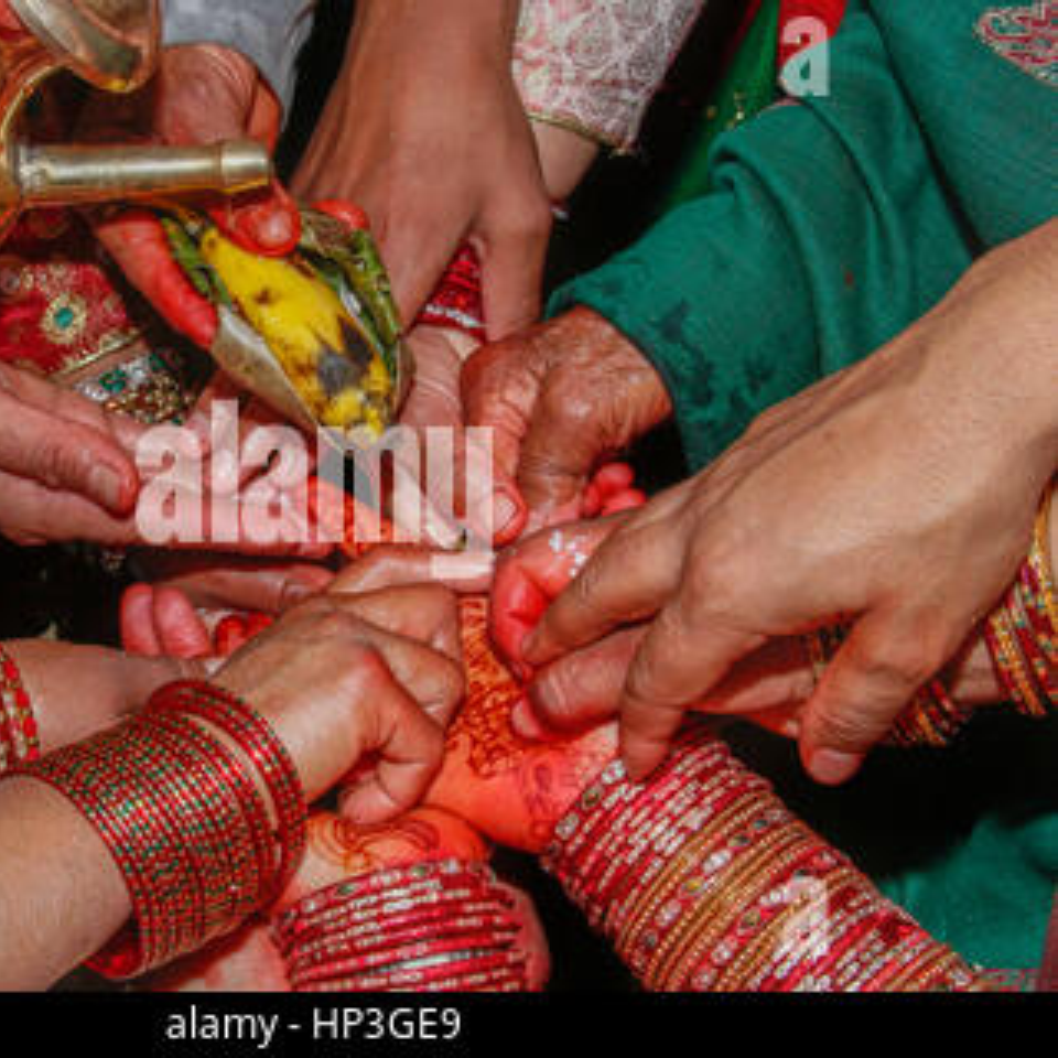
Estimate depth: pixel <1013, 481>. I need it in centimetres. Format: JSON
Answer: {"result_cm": 48.9}
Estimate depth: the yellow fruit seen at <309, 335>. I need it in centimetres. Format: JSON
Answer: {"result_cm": 59.0}
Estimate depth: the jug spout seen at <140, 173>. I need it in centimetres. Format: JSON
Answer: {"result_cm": 54.9}
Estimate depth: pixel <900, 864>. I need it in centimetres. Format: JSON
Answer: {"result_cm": 66.0}
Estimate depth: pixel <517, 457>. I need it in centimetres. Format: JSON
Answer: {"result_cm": 67.6}
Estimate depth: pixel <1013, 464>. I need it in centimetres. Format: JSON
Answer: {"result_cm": 48.7}
